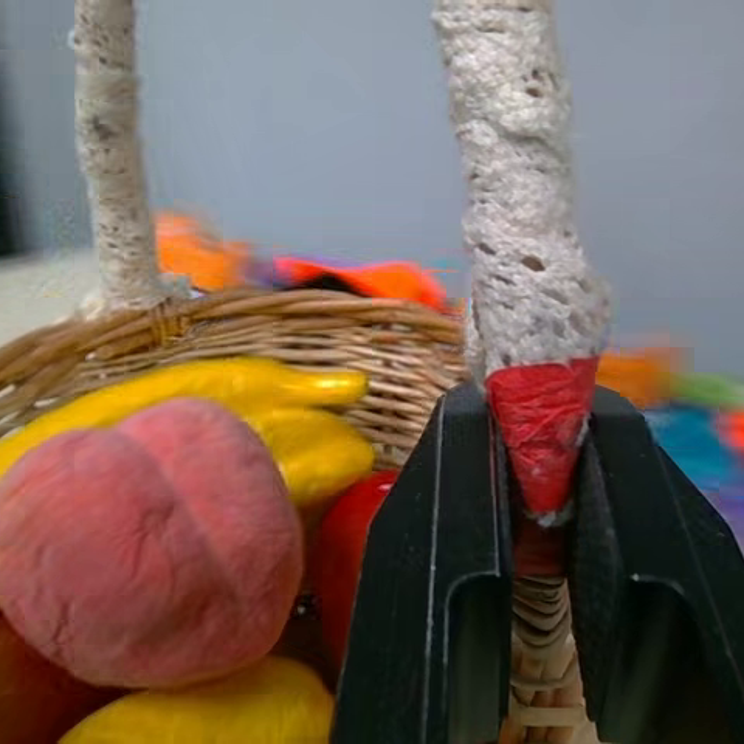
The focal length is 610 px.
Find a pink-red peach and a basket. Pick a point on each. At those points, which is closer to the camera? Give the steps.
Pink-red peach: at (146, 535), depth ≈ 11.0 cm
Basket: at (403, 344), depth ≈ 25.3 cm
Compare the depths: 11.0 < 25.3
Answer: pink-red peach
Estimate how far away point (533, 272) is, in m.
0.073
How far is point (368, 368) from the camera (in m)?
0.247
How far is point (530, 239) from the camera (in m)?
0.074
